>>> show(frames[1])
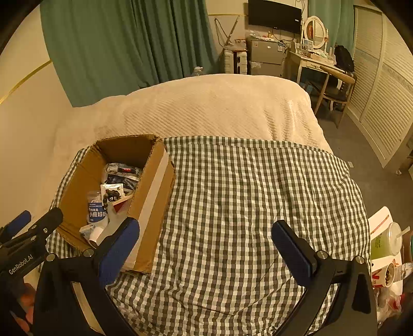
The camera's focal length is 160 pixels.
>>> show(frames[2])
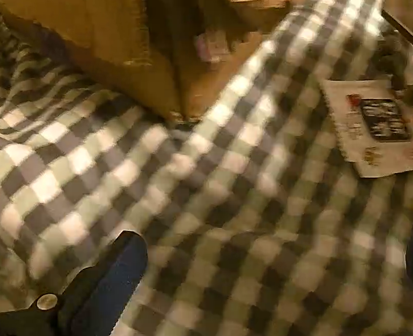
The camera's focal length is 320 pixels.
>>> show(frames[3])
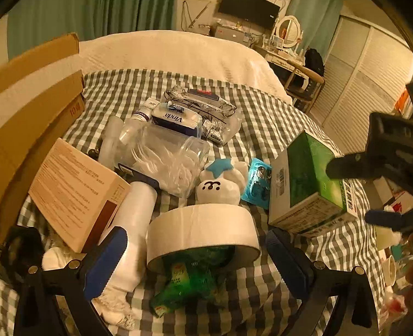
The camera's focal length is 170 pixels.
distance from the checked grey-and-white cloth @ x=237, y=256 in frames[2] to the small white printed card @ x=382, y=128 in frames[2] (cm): 10
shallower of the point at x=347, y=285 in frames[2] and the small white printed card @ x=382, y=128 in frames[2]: point at x=347, y=285 in frames[2]
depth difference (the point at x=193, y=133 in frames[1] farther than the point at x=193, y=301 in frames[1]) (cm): 26
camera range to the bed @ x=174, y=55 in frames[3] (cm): 36
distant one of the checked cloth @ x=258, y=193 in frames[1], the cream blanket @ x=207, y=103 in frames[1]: cream blanket
